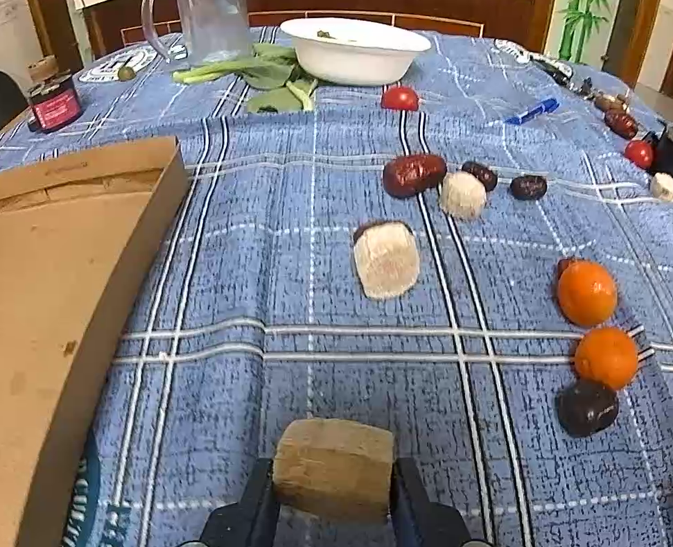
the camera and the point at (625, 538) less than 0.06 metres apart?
No
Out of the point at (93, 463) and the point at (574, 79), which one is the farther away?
The point at (574, 79)
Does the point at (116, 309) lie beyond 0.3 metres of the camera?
No
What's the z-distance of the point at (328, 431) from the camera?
0.104 metres
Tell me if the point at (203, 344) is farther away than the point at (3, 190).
No
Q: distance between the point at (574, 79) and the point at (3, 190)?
0.692 metres
